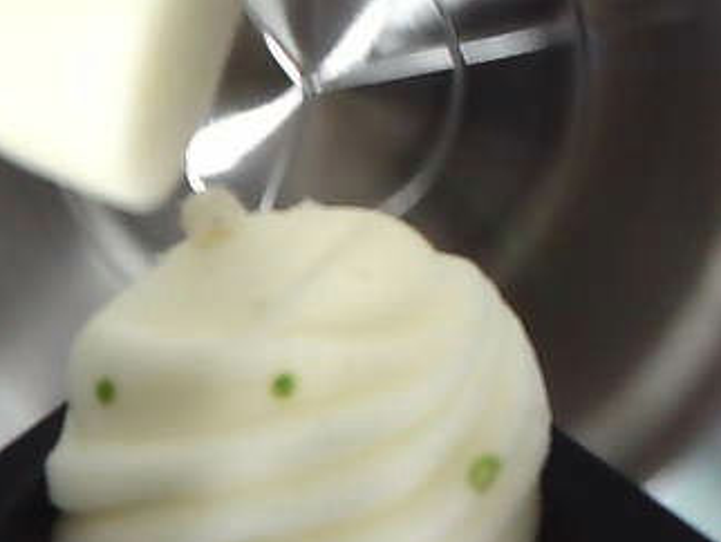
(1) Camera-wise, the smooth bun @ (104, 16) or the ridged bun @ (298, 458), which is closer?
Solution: Pretty sure it's the ridged bun.
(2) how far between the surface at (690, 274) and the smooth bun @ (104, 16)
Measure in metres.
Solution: Roughly 0.101m.
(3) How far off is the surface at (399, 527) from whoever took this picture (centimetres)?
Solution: About 9.3cm.
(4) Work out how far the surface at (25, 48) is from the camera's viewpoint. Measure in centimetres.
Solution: That's 15.2cm.
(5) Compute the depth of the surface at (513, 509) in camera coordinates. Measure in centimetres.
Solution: Depth: 10.0cm.
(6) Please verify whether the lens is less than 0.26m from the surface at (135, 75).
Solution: yep
